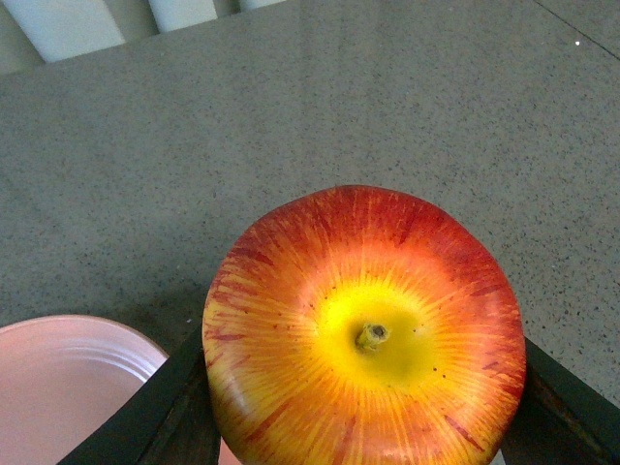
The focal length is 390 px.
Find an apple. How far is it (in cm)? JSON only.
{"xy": [364, 341], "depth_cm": 7.3}
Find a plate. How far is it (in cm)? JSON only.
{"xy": [72, 368], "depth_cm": 23.5}
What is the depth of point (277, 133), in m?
0.358
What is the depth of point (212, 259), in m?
0.288
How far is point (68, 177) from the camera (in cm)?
33.4
